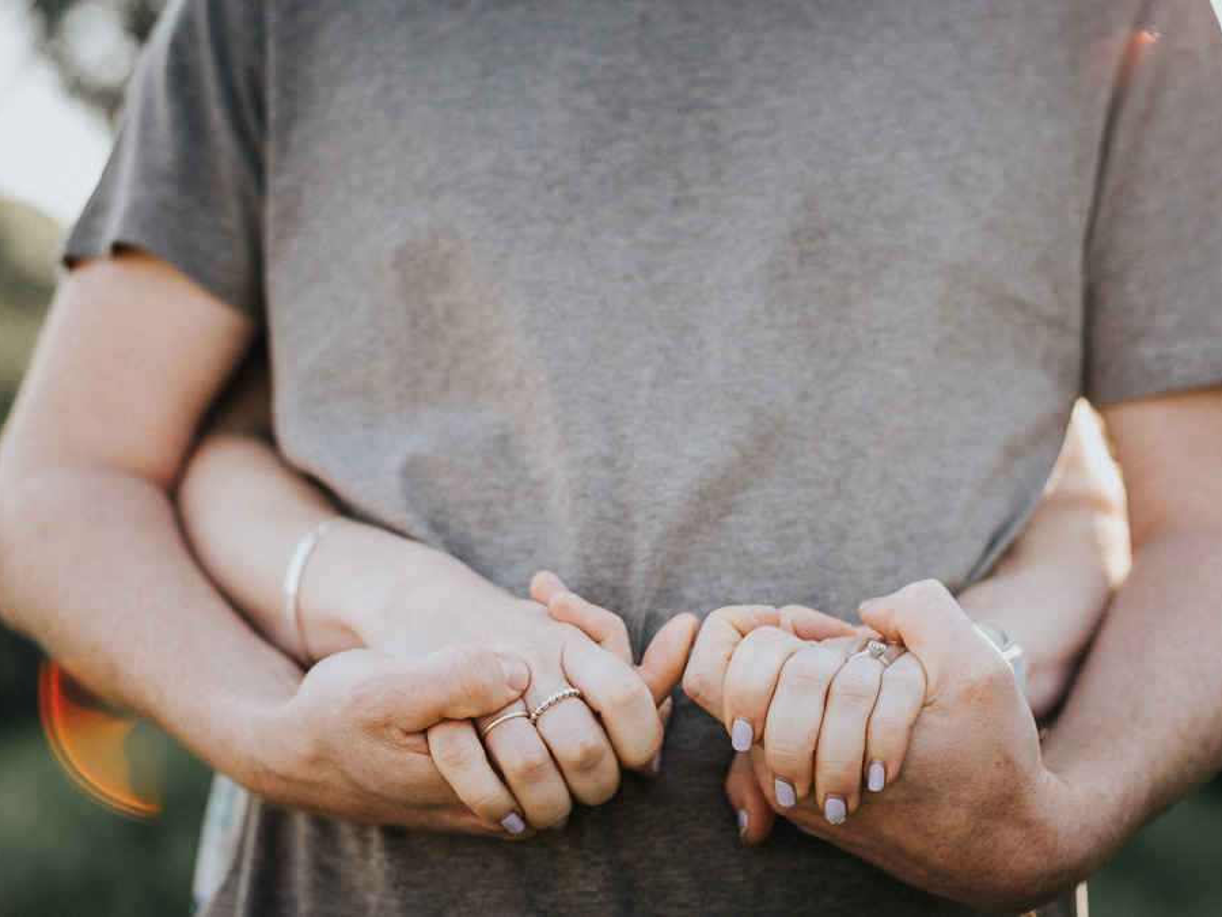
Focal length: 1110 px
Need depth of the thin bracelet at 295,584 from the camera. -> 0.493 meters
Compute the real length of the thin bracelet at 295,584. -> 0.059 meters
